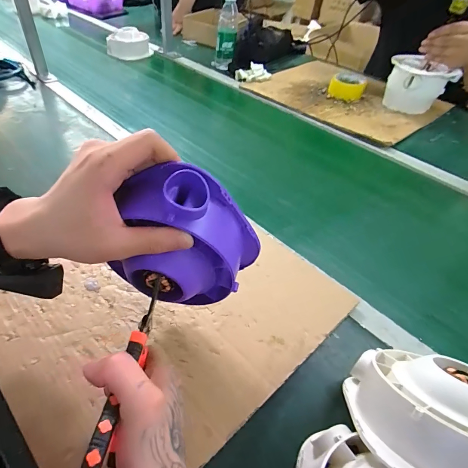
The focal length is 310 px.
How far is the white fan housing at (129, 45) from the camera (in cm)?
107.4
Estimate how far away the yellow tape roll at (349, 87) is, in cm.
88.9
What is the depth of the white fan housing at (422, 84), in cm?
83.9
